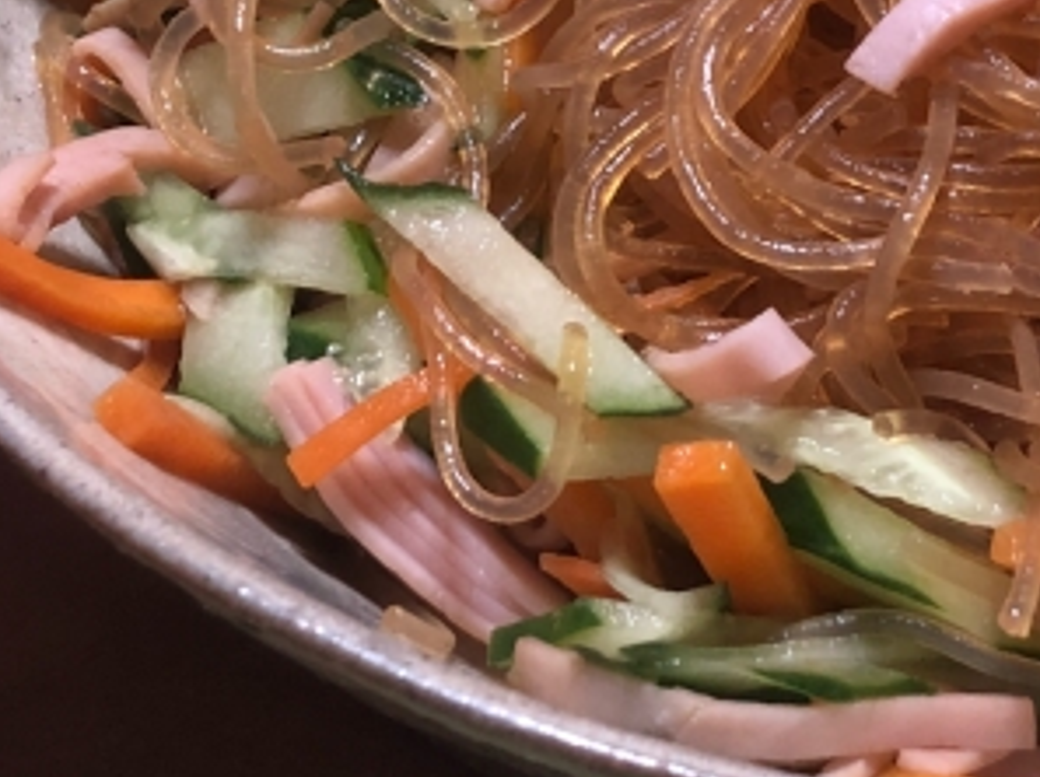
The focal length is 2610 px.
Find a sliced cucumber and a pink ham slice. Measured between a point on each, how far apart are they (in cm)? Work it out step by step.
Sliced cucumber: at (936, 575), depth ≈ 30.1 cm
Pink ham slice: at (775, 722), depth ≈ 28.8 cm
Offset across the image ≈ 2.4 cm
Depth offset = 30.1 - 28.8 = 1.3 cm
Total distance = √(offset across the image² + depth offset²) = √(2.4² + 1.3²) = 2.7 cm
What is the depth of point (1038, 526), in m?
0.300
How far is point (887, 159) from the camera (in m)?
0.325
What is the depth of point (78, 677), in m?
0.332
